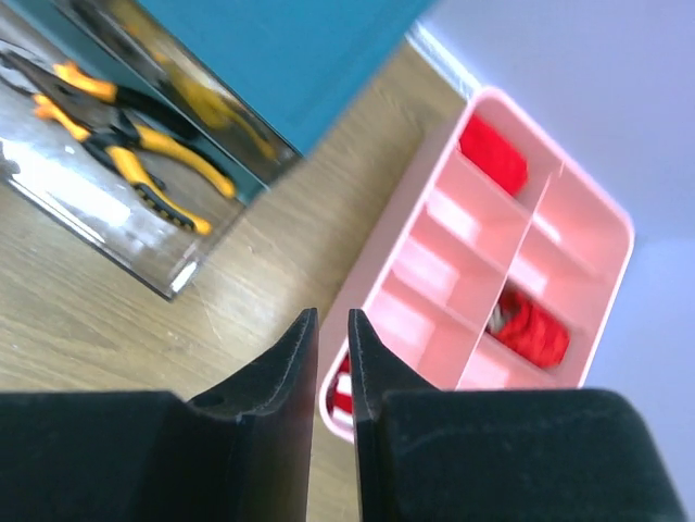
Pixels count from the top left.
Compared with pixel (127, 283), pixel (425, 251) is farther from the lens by four inches.
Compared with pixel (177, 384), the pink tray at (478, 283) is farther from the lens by three inches.
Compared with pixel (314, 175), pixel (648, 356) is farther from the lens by four inches.
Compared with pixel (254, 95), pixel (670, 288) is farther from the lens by twelve inches.
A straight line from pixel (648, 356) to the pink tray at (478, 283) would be ten inches long.
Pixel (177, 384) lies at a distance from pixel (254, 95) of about nine inches.
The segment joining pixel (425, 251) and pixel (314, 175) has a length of five inches.
